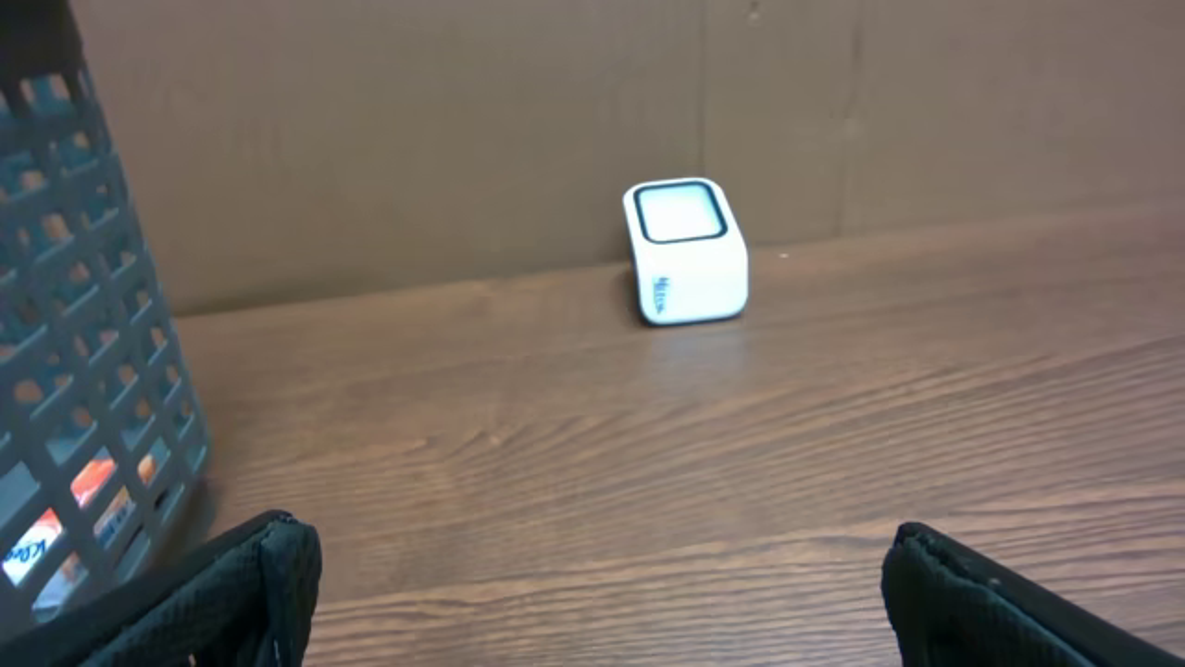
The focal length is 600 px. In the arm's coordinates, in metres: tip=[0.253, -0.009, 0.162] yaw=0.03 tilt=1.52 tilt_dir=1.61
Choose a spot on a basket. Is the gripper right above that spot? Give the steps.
Basket: at (104, 443)
Going straight down, the gripper lands: below the image
Offset right in the image: about -0.217 m
Offset up in the image: about 0.133 m
Image right, in the arm's axes = (cos(yaw), sin(yaw)) = (cos(0.03), sin(0.03)) = (1.000, 0.030)
Image up, in the arm's axes = (-sin(yaw), cos(yaw)) = (-0.030, 1.000)
Move = offset right * image right + offset up * image up = -0.217 * (1.000, 0.030) + 0.133 * (-0.030, 1.000) = (-0.221, 0.126) m
Target = tip + move = (0.253, -0.009) + (-0.221, 0.126) = (0.032, 0.117) m
Distance to move = sqrt((-0.221)^2 + 0.126^2) = 0.254 m
Lined up (within 0.02 m)? 0.254 >= 0.02, so no
